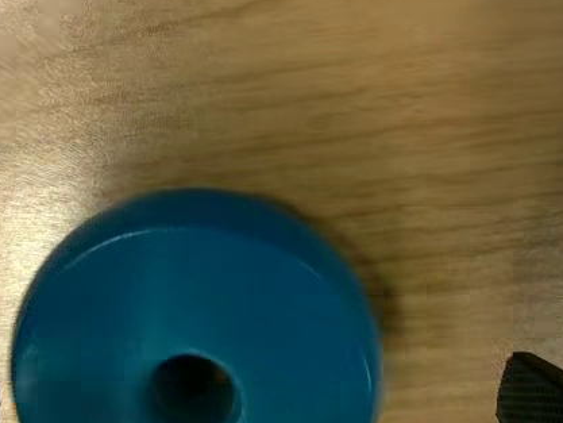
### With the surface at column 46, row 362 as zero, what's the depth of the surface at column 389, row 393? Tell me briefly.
Something like 2.4 cm.

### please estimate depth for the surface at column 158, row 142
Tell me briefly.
The camera is 9.7 cm from the surface at column 158, row 142.

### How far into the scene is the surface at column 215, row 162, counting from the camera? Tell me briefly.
The camera is 9.8 cm from the surface at column 215, row 162.

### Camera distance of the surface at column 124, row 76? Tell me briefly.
The camera is 9.4 cm from the surface at column 124, row 76.

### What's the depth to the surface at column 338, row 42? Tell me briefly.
Maybe 9.4 cm.

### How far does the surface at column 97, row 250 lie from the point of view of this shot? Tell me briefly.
Around 8.2 cm.

